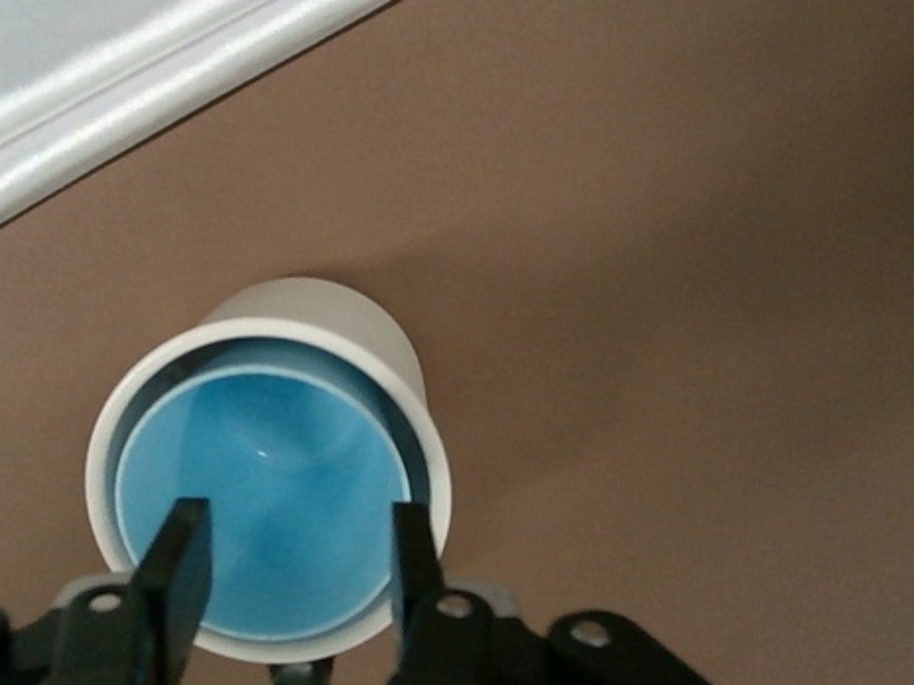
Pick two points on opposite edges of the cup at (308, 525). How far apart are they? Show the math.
True size ≈ 9.0 cm
Endpoints: (179, 337), (380, 629)
Apparent size = √((380 - 179)² + (629 - 337)²) = 354 px
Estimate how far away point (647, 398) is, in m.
0.265
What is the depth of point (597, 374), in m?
0.265
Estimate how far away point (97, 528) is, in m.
0.196
